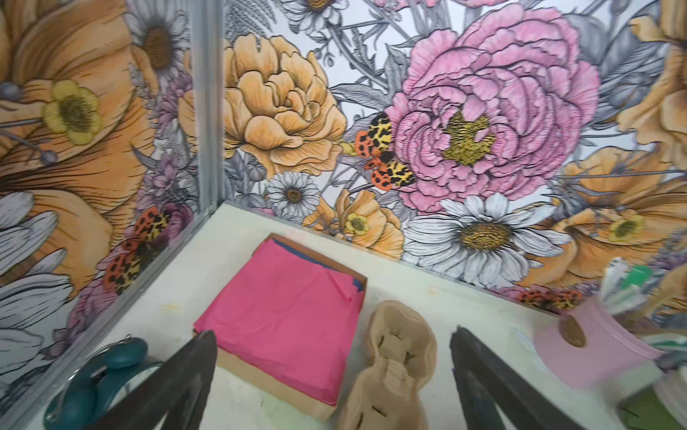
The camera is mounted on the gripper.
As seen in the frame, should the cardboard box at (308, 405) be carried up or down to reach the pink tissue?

Up

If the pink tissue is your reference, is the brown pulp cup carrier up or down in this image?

Down

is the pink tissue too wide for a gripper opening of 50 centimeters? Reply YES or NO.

NO

